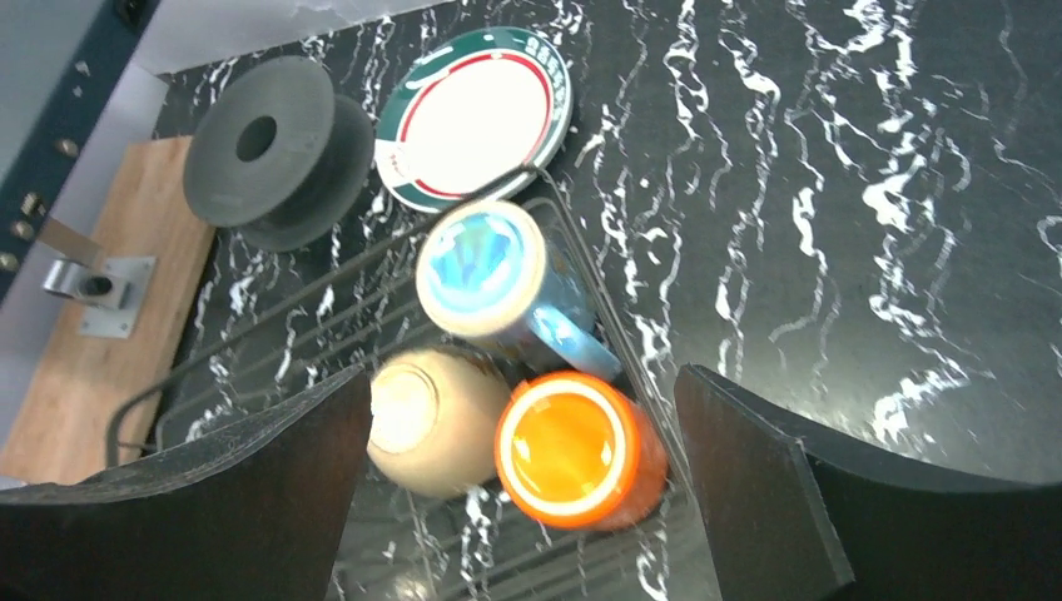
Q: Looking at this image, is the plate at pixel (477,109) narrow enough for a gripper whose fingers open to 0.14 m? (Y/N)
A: N.
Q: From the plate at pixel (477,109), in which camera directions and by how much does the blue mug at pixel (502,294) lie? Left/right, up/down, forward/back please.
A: Right by 0.036 m; down by 0.184 m; back by 0.222 m.
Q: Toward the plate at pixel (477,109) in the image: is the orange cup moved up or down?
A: Up.
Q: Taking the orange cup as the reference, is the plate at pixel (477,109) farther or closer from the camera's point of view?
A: Farther.
